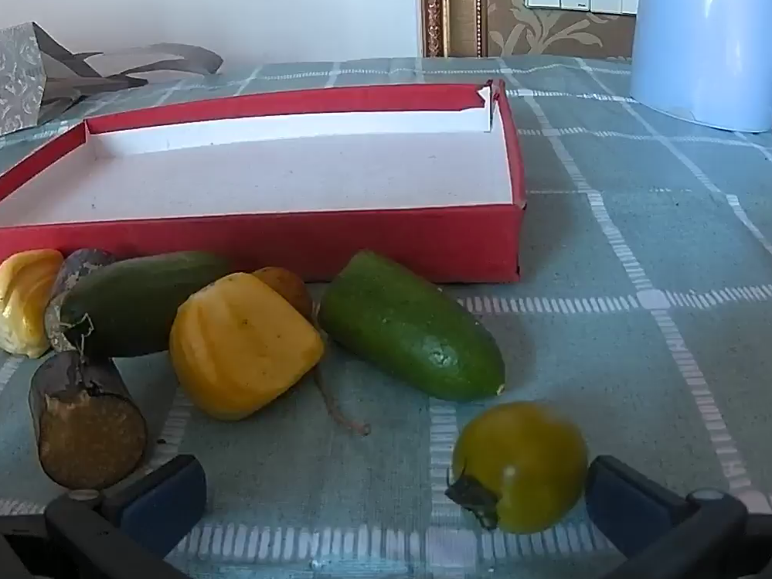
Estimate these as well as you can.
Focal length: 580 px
Which border of the frame, right or left, lies furthest from the yellow starfruit?

right

Reading the photo right to left like a line of Arabic text, do you come to the yellow starfruit after or before the photo's centre?

after

